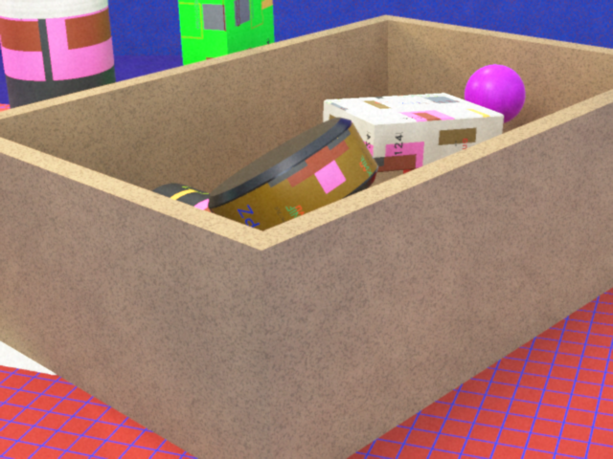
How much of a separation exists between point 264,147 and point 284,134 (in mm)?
21

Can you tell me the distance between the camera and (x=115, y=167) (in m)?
0.67

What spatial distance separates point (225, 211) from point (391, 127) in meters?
0.12

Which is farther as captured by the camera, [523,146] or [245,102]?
[245,102]

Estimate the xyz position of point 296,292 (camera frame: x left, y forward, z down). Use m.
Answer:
(0.004, 0.438, 0.026)

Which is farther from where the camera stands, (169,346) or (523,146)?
(523,146)

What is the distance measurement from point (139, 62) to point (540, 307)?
11.754 ft

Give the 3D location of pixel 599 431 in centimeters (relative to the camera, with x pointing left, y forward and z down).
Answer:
(-13.8, 50.7, 9.6)

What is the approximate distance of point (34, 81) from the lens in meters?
0.73

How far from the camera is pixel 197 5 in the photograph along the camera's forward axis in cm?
77.8

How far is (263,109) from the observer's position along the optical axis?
0.74 metres

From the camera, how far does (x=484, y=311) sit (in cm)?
54.8

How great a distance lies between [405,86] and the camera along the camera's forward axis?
32.46 inches

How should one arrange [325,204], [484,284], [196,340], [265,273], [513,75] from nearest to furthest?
1. [265,273]
2. [196,340]
3. [325,204]
4. [484,284]
5. [513,75]

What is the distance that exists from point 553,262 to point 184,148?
0.25m

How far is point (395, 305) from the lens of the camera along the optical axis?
1.609 ft

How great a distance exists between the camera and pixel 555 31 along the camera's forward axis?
3885 millimetres
